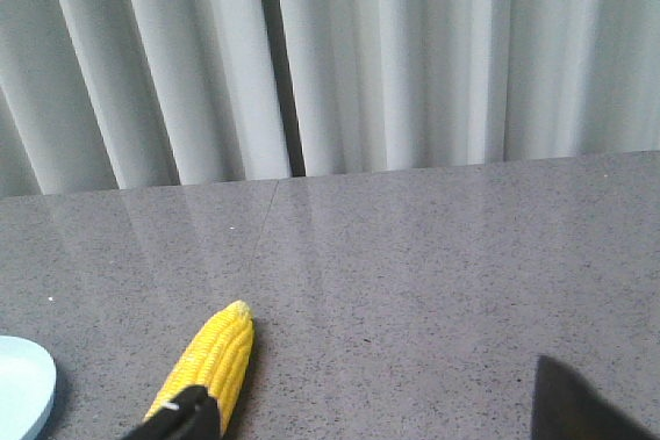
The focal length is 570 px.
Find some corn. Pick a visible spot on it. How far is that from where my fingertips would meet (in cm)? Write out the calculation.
Where the fingertips would meet: at (382, 421), depth ~ 11.7 cm
Corn: at (213, 362), depth ~ 40.0 cm
Forward = object depth - fingertip depth = 40.0 - 11.7 = 28.3 cm
Right of the fingertips ~ -11.1 cm
Down from the fingertips ~ 3.6 cm
Straight-line distance = sqrt(forward**2 + right**2 + down**2) = sqrt(28.3**2 + (-11.1)**2 + 3.6**2) = 30.6 cm
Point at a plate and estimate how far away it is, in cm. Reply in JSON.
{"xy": [27, 365], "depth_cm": 46.3}
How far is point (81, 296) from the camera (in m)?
0.57
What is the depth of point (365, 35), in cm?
70.9
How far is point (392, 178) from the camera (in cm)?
76.3
